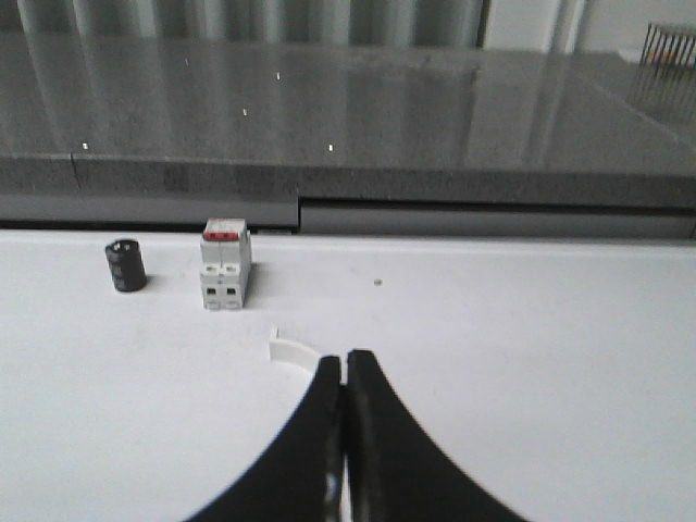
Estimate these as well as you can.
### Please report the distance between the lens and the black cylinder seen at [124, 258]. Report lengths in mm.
495 millimeters

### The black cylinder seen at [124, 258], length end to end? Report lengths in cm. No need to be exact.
5 centimeters

